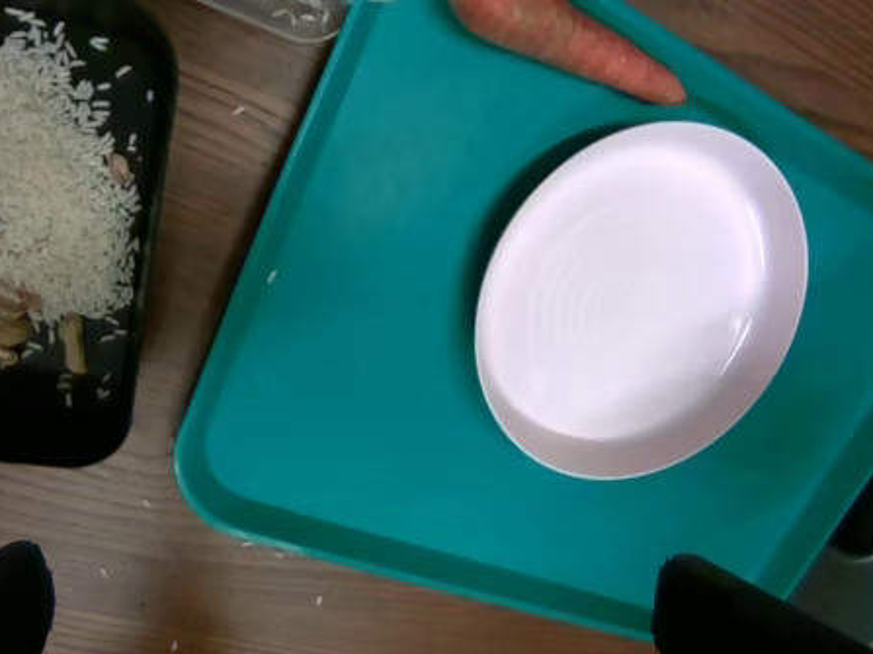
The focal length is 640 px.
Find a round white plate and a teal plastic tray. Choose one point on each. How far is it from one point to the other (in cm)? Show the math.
Round white plate: pixel (641, 295), depth ≈ 33.5 cm
Teal plastic tray: pixel (350, 461), depth ≈ 33.7 cm
Difference across the image ≈ 17.8 cm
Depth difference = 33.7 - 33.5 = 0.2 cm
Distance = √(difference across the image² + depth difference²) = √(17.8² + 0.2²) = 17.8 cm
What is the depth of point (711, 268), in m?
0.338
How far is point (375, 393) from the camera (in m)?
0.327
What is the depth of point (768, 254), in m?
0.337
